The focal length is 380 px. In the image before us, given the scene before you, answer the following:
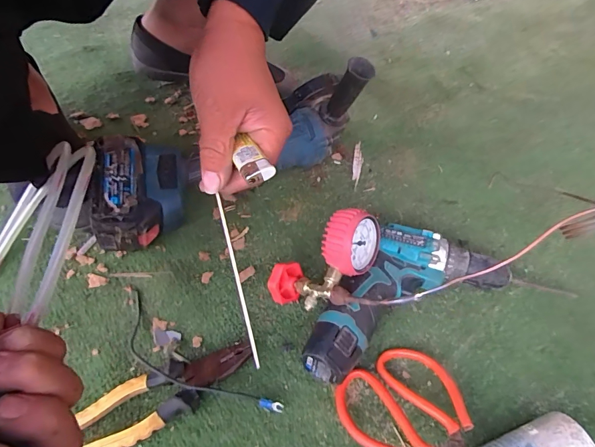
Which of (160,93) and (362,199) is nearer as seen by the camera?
(362,199)

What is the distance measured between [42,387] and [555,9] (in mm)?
1159

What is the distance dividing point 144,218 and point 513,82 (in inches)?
26.15

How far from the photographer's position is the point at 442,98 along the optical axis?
66.1 cm

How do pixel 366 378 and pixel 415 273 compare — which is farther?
pixel 415 273

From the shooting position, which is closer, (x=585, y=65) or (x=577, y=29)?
(x=585, y=65)

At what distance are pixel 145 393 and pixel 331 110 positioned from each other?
1.291 ft

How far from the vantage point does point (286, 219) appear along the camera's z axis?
49.8 centimetres

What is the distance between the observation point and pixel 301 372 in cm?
37.0

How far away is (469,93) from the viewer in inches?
26.30

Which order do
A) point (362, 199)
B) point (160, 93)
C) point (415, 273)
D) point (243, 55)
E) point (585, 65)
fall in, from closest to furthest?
point (243, 55) < point (415, 273) < point (362, 199) < point (160, 93) < point (585, 65)

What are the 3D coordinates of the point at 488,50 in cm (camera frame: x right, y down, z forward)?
(39.0, -35.3, 78.1)

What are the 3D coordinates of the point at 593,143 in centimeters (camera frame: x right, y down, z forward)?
(42.9, -11.6, 55.3)

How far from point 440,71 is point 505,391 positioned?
1.906 feet

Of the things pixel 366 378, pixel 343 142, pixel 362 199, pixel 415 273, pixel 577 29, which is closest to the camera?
pixel 366 378

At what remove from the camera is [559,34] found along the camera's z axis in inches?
31.88

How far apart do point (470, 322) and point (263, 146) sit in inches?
11.64

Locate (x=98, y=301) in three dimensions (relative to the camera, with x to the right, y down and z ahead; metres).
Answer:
(-0.213, 0.084, 0.409)

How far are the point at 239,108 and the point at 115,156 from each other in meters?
0.192

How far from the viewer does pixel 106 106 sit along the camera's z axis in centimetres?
61.2

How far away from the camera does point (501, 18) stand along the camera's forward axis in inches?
34.11

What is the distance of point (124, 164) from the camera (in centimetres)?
40.5

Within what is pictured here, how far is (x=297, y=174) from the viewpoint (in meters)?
0.548
